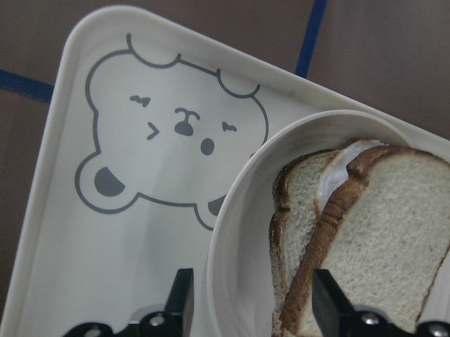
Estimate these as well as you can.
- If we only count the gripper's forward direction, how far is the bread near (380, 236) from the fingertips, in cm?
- Depth-wise, along the approach, the bread near (380, 236) lies in front of the fingers by 5.5 centimeters.
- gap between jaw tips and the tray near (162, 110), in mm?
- Measured at the fingertips, my distance to the tray near (162, 110) is 112 millimeters.
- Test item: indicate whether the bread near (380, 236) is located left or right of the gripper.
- In this image, the bread near (380, 236) sits on the gripper's right.
